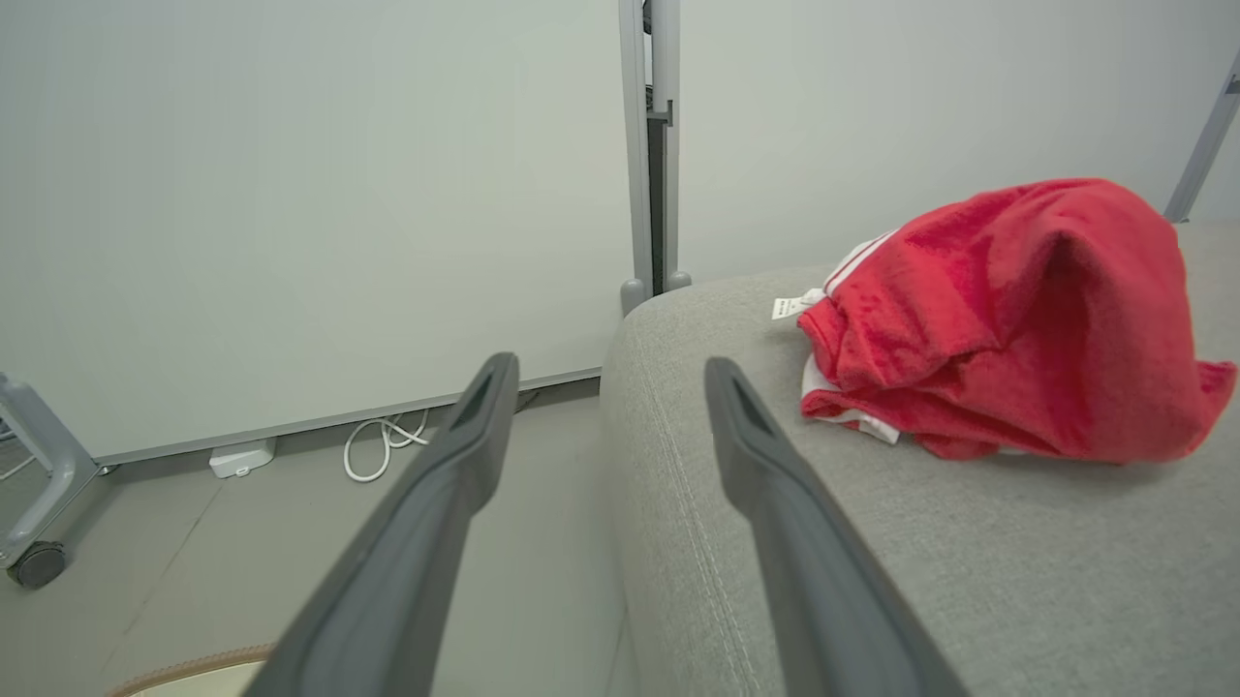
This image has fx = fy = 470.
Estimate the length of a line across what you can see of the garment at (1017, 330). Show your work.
Physical size ≈ 13.4 cm
Endpoints: (1017, 187), (1017, 450)
Apparent size = 450 − 187 = 263 px
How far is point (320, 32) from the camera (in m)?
0.516
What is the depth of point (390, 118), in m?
0.576
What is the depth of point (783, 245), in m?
0.777
